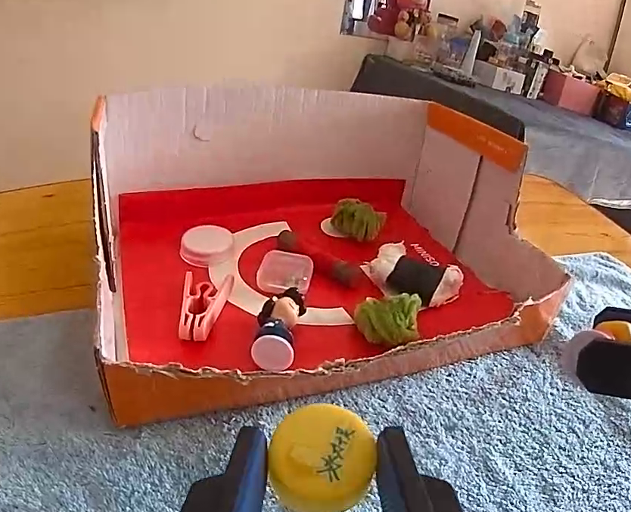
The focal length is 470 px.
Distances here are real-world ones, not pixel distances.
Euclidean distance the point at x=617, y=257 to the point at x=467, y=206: 25.6 cm
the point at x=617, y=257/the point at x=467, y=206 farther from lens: The point at x=617, y=257
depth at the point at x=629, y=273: 41.7 cm
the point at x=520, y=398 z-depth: 24.6 cm
